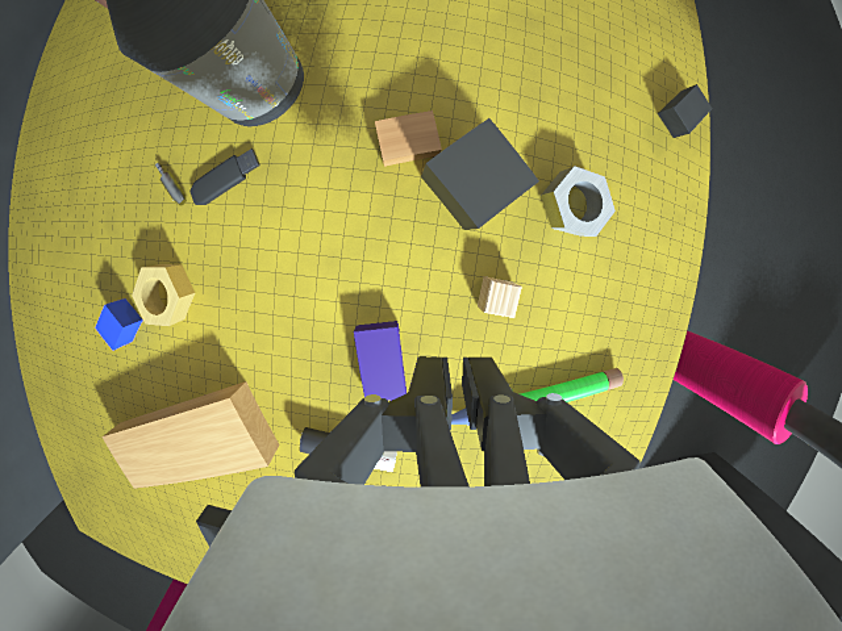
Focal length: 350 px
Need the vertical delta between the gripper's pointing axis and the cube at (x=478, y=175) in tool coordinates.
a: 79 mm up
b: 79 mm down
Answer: a: 79 mm up
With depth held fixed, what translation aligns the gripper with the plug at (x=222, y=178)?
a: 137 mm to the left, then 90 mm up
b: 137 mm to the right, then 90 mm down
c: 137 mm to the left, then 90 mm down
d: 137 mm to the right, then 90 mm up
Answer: a: 137 mm to the left, then 90 mm up
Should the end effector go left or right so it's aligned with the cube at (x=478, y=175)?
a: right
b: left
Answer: a: right
